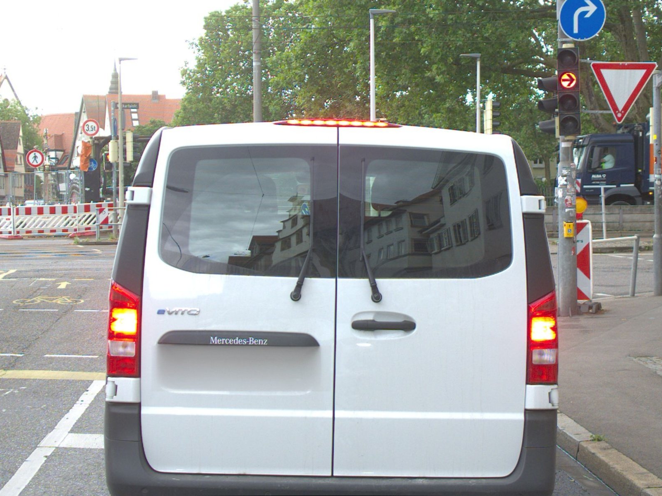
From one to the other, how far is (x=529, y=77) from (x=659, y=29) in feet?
15.8

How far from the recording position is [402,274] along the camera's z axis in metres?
5.49

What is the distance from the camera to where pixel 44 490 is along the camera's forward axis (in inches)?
299

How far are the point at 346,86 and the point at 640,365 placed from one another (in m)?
36.6

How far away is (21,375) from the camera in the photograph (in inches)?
472

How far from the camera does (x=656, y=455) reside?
8.44 m

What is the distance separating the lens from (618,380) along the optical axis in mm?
11709

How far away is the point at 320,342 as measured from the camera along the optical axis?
17.9 ft

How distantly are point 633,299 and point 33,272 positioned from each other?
1140cm

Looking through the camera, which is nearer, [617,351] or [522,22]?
[617,351]

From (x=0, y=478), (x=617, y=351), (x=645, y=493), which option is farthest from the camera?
(x=617, y=351)

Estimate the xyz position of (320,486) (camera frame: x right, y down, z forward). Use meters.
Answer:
(-0.04, 0.91, 5.47)

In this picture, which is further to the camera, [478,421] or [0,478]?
[0,478]

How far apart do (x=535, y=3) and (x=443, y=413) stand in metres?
38.1

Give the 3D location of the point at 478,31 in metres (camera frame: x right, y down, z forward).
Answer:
(4.41, -6.42, 42.31)

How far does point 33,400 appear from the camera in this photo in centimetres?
1078

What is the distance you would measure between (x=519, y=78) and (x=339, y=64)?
11.0 meters

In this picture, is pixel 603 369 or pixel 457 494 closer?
pixel 457 494

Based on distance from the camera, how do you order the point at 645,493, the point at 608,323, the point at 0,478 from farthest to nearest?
the point at 608,323 > the point at 0,478 > the point at 645,493

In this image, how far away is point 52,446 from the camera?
8841 mm

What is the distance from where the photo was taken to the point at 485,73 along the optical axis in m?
49.0

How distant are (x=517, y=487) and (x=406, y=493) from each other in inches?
16.9

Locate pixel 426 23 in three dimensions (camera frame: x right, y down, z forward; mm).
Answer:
(2880, -6736, 42744)
